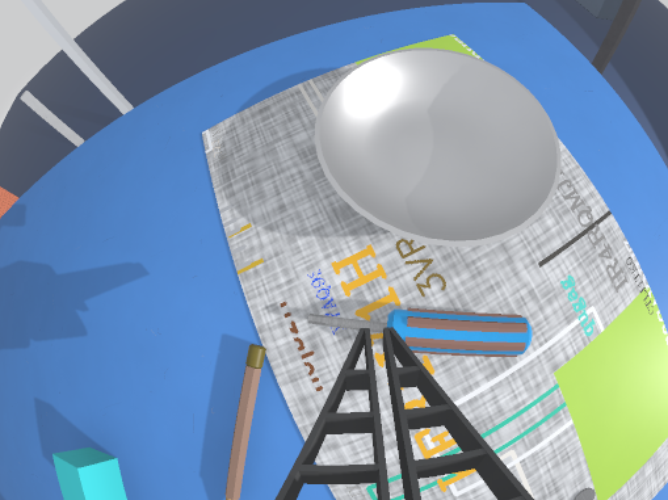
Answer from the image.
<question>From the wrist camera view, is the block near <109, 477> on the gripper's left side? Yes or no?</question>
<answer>Yes.</answer>
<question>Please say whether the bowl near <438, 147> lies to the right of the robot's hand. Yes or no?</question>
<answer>Yes.</answer>
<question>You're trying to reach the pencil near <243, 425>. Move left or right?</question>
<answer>left</answer>
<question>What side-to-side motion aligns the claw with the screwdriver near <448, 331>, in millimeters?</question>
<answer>right 41</answer>
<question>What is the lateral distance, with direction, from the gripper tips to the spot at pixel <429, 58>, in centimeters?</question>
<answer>right 5.5</answer>
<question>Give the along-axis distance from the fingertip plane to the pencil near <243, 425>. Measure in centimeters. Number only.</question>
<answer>1.5</answer>
